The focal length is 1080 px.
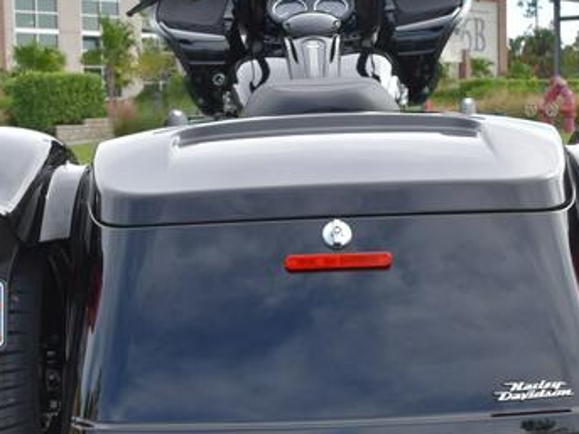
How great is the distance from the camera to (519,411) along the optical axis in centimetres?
185

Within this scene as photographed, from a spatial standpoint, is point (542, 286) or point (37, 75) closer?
point (542, 286)

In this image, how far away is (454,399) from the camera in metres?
1.85

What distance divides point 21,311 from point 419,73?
194cm

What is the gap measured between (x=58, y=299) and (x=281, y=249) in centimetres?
70

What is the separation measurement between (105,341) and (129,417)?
0.46 feet

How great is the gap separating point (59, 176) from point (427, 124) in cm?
80

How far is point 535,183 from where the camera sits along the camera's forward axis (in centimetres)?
196

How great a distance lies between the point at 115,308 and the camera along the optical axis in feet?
6.31

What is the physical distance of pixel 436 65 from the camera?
3.67 meters

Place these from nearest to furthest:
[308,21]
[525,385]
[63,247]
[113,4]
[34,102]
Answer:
1. [525,385]
2. [63,247]
3. [308,21]
4. [34,102]
5. [113,4]

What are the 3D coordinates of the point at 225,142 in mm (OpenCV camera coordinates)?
(-129, -150, 2171)

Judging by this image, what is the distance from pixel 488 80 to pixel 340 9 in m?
31.1

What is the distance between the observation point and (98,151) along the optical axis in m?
2.28

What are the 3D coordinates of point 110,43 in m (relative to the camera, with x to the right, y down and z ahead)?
(-7.99, -7.77, 48.16)

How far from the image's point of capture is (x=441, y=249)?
1.91 metres

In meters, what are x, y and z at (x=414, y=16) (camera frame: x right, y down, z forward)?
(0.43, -0.69, 3.67)

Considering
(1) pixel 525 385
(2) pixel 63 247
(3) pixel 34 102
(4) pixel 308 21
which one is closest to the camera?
(1) pixel 525 385

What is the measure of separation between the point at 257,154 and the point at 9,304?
1.90 ft

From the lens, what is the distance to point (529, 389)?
6.11 feet

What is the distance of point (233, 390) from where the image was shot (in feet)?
6.13

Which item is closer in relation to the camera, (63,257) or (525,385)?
(525,385)
